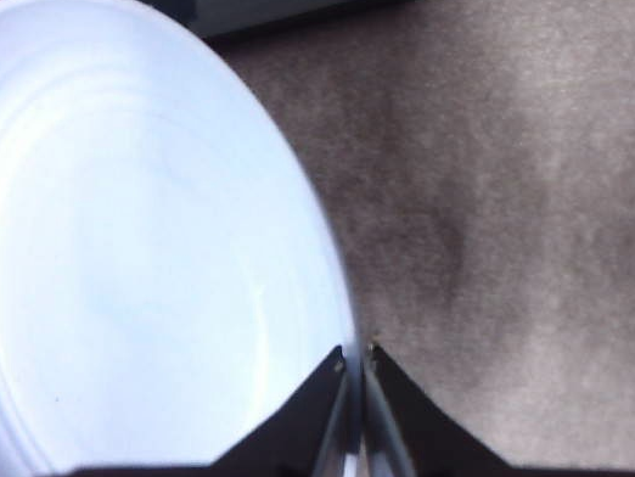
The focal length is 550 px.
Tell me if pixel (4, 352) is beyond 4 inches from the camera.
Yes

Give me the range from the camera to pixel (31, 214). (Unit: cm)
19.8 centimeters, roughly.

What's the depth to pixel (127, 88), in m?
Approximately 0.168 meters.

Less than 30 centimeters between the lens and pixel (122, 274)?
Yes

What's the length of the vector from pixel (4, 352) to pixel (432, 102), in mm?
roughly 179 millimeters

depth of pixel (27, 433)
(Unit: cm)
20.4 centimeters or so.

